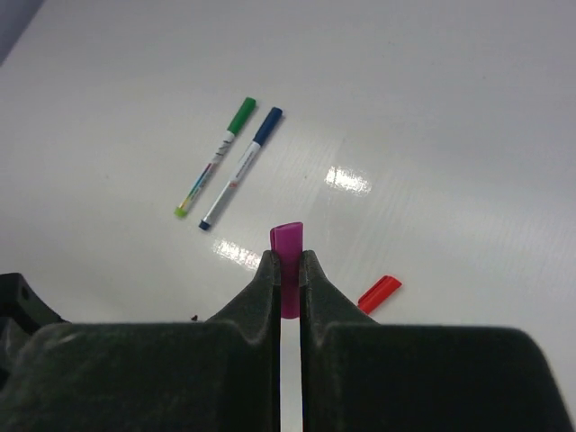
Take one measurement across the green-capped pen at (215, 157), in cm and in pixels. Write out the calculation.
Real size ≈ 14.2 cm
Endpoints: (178, 216), (253, 99)
Size in the image = sqrt((253 - 178)^2 + (216 - 99)^2) = 139 px
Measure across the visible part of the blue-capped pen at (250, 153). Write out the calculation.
Real size ≈ 14.0 cm
Endpoints: (203, 229), (278, 109)
Size in the image = sqrt((278 - 203)^2 + (229 - 109)^2) = 142 px
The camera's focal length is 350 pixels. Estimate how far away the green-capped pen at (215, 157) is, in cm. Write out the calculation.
Distance from the camera = focal length * real size / size in the image = 350 * 14.2 / 139 = 35.8 cm
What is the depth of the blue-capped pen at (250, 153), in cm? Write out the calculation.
Distance from the camera = focal length * real size / size in the image = 350 * 14.0 / 142 = 34.5 cm
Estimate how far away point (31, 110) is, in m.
0.47
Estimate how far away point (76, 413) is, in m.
0.03
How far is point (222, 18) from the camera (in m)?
0.42
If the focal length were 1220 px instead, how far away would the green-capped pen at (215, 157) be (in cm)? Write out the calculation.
Distance from the camera = focal length * real size / size in the image = 1220 * 14.2 / 139 = 124.6 cm
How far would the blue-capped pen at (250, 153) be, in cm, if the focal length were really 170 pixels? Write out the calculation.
Distance from the camera = focal length * real size / size in the image = 170 * 14.0 / 142 = 16.8 cm
